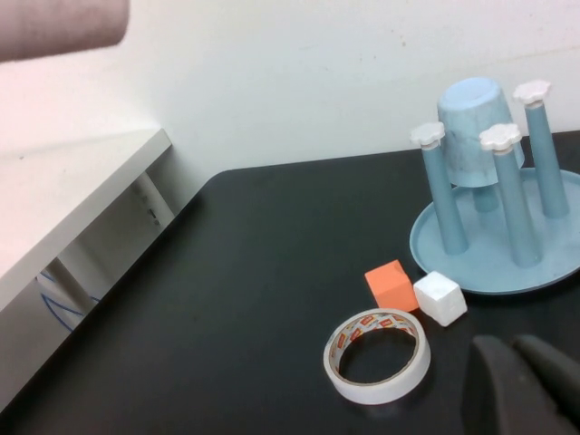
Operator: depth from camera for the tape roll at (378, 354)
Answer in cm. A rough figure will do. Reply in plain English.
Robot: Looking through the camera, the tape roll at (378, 354) is about 46 cm away.
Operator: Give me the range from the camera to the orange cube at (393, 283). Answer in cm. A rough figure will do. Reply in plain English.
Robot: The camera is separated from the orange cube at (393, 283) by 48 cm.
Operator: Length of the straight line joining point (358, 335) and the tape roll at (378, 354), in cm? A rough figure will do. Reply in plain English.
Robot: distance from point (358, 335) to the tape roll at (378, 354) is roughly 3 cm
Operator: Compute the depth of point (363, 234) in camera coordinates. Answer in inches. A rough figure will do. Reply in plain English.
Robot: The range from the camera to point (363, 234) is 24 in.
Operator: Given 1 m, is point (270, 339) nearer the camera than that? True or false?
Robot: true
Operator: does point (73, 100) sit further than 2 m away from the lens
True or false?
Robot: false
